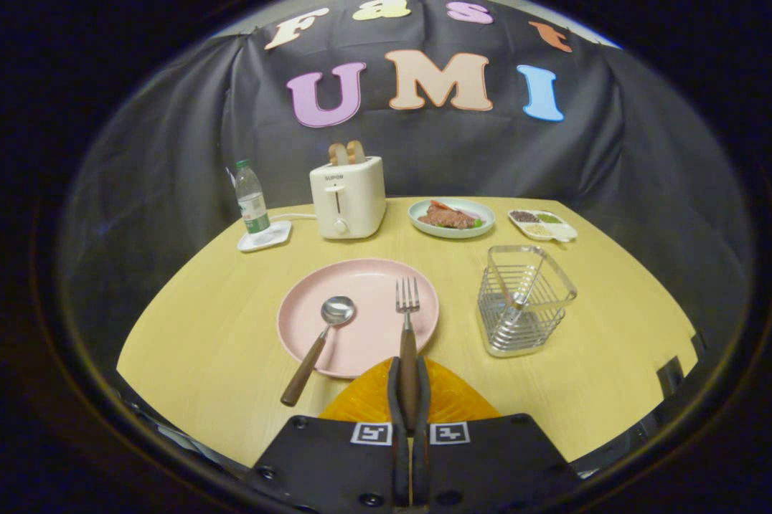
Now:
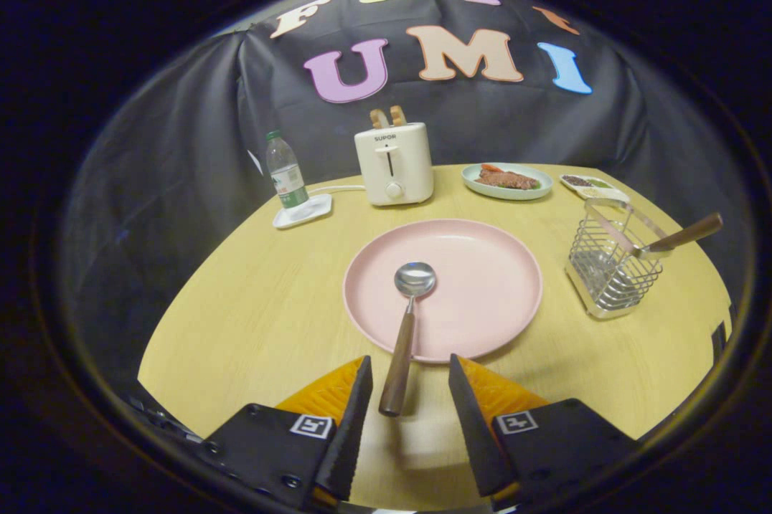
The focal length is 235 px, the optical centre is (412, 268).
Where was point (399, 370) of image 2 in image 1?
[300, 377]
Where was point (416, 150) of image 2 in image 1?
[362, 189]
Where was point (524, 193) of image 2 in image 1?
[460, 233]
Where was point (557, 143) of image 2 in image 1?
[519, 173]
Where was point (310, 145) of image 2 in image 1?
[281, 168]
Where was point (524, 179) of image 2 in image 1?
[462, 218]
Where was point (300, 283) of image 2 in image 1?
[252, 305]
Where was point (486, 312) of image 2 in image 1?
[388, 342]
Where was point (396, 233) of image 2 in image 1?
[330, 269]
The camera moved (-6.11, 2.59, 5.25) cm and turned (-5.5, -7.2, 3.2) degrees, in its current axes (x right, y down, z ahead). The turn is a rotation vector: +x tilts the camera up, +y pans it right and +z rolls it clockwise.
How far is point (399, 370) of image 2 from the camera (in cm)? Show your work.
Match in image 1: (300, 377)
Lens distortion: too large to triangulate
Depth by eye ≈ 13.4 cm
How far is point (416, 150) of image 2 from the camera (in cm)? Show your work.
Match in image 1: (362, 189)
Lens distortion: too large to triangulate
Depth by eye ≈ 35.0 cm
